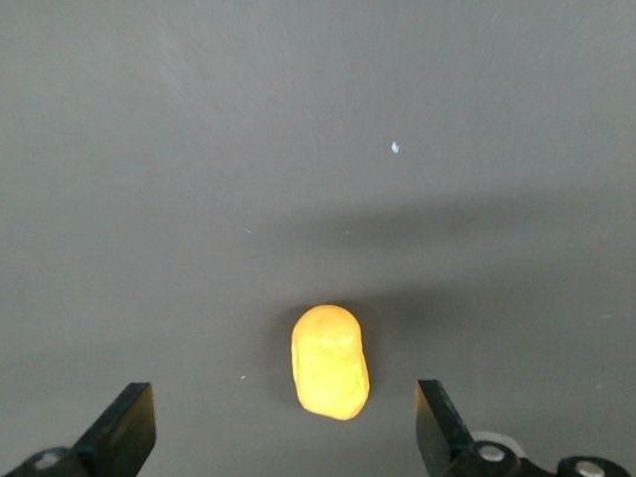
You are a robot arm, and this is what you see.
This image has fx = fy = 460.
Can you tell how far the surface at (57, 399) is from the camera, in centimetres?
About 38.7 centimetres.

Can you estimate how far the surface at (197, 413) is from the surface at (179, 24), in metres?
About 0.310 metres.

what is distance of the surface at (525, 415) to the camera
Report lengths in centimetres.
About 40.0 centimetres.

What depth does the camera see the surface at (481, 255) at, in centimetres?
About 36.7 centimetres.

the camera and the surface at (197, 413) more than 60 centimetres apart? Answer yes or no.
No.

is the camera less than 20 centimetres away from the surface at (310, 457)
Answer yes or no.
No.

